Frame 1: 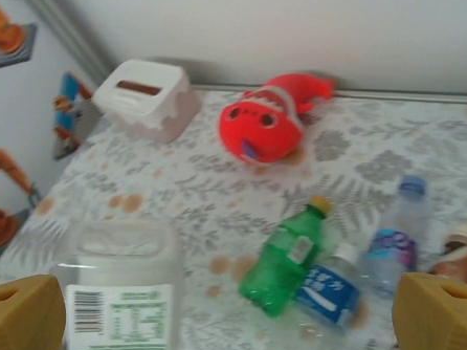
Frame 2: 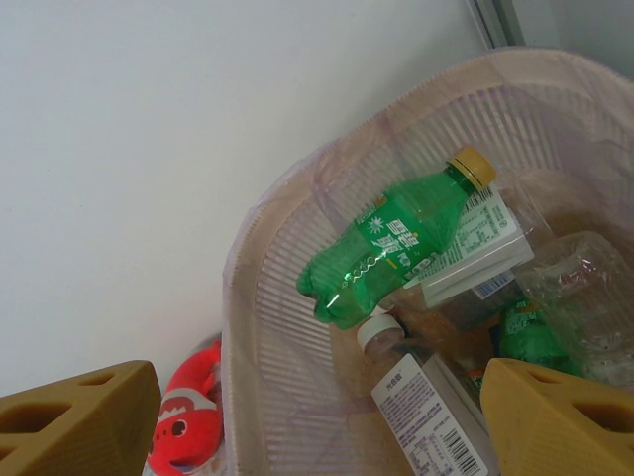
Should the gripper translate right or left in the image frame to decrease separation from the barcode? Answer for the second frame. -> right
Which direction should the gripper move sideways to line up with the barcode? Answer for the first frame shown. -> left
